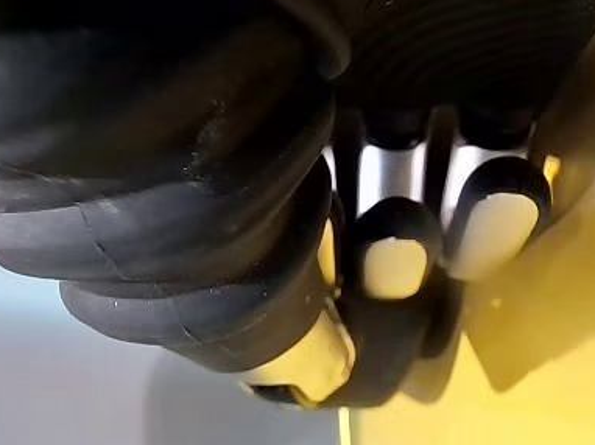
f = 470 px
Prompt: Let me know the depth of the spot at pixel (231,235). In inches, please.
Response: Looks like 2.5in.

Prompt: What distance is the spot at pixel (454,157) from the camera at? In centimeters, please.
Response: Approximately 10.4cm.

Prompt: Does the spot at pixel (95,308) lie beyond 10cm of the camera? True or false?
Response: False

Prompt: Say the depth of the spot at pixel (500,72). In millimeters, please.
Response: Somewhere near 87mm.

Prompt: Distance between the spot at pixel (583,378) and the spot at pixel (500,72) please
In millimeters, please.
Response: 64mm or so.

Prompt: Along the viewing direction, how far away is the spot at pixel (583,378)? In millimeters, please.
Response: Close to 92mm.

